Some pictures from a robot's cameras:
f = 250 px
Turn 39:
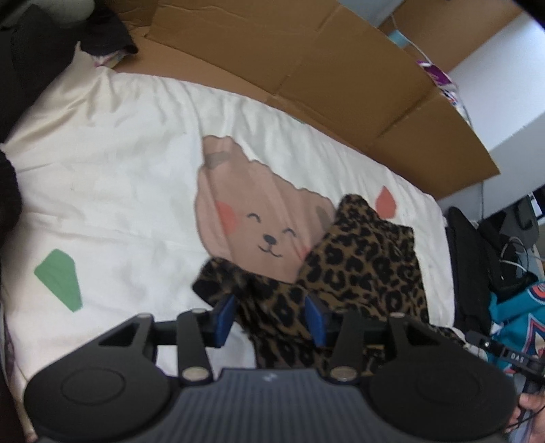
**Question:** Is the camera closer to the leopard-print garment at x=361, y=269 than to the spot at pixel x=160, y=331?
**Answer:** No.

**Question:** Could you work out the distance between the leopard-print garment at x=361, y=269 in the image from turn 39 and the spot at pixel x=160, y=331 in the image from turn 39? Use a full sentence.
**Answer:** The leopard-print garment at x=361, y=269 in the image from turn 39 and the spot at pixel x=160, y=331 in the image from turn 39 are 21.4 centimetres apart.

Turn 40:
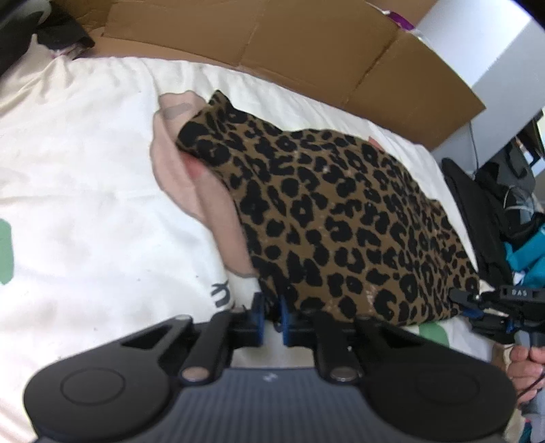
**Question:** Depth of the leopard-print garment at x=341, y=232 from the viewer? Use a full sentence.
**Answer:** The distance between the camera and the leopard-print garment at x=341, y=232 comes out to 19.5 centimetres.

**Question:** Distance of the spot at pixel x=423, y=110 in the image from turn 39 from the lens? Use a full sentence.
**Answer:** The range from the camera to the spot at pixel x=423, y=110 in the image from turn 39 is 32.8 centimetres.

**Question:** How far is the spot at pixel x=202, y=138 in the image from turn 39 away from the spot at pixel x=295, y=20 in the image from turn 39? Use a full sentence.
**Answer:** The 3D distance between the spot at pixel x=202, y=138 in the image from turn 39 and the spot at pixel x=295, y=20 in the image from turn 39 comes to 24.8 centimetres.

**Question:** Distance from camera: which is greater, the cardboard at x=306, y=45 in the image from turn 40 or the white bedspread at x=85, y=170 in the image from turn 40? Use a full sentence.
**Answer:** Seen from the camera, of the cardboard at x=306, y=45 in the image from turn 40 and the white bedspread at x=85, y=170 in the image from turn 40 the further one is the cardboard.

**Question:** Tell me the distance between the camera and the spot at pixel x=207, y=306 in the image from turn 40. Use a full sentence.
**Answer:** Seen from the camera, the spot at pixel x=207, y=306 in the image from turn 40 lies at a depth of 13.8 centimetres.

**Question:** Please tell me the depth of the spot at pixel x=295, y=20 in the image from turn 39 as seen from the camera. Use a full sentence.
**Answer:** The spot at pixel x=295, y=20 in the image from turn 39 is at a depth of 27.7 centimetres.

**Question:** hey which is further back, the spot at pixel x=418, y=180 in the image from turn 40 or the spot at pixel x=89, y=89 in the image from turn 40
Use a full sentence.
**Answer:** Of the pair the spot at pixel x=418, y=180 in the image from turn 40 and the spot at pixel x=89, y=89 in the image from turn 40, the one farther out is the spot at pixel x=418, y=180 in the image from turn 40.

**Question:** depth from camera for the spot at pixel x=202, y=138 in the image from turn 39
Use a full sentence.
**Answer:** Measured from the camera, the spot at pixel x=202, y=138 in the image from turn 39 is 25.6 centimetres away.

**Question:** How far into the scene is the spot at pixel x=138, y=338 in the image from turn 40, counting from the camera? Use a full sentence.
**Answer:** From the look of it, the spot at pixel x=138, y=338 in the image from turn 40 is 7.3 centimetres from the camera.

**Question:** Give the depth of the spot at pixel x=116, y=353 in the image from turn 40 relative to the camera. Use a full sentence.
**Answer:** The spot at pixel x=116, y=353 in the image from turn 40 is at a depth of 5.9 centimetres.

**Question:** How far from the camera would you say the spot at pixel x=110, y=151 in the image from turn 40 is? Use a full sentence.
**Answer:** The spot at pixel x=110, y=151 in the image from turn 40 appears at a camera distance of 16.2 centimetres.

